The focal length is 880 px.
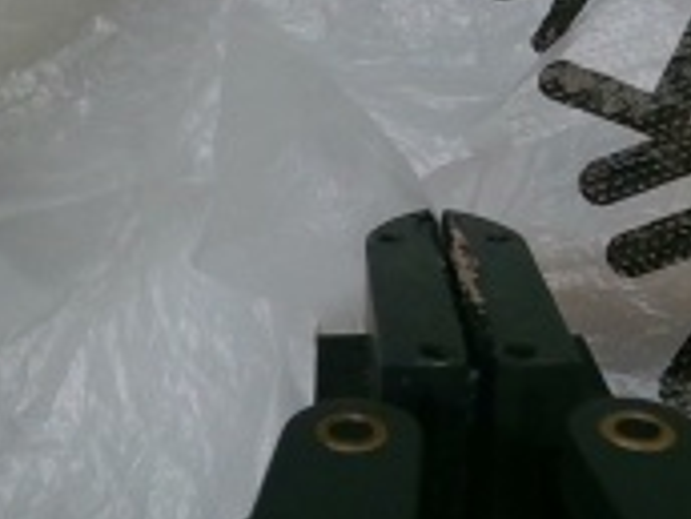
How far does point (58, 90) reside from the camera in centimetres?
21.7

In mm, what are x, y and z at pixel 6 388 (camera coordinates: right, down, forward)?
(-71, 27, 185)

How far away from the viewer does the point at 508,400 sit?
7.5cm

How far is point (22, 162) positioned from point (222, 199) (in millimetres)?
55

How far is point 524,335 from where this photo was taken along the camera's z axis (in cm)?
7.9

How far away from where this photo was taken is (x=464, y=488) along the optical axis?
0.255ft

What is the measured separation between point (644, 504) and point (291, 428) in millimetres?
26

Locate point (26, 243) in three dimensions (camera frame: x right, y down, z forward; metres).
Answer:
(-0.075, -0.004, 0.205)

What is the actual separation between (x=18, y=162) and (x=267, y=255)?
0.235 feet

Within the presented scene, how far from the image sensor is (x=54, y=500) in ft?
0.557

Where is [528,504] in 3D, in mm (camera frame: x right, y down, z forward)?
(16, 21, 75)

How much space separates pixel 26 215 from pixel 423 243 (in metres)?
0.137

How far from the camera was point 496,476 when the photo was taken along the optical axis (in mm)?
76

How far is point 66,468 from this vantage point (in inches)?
6.80

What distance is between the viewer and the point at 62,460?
17.4 cm

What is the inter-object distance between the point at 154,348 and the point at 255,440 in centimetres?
3.1

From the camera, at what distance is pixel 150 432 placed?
17.4cm
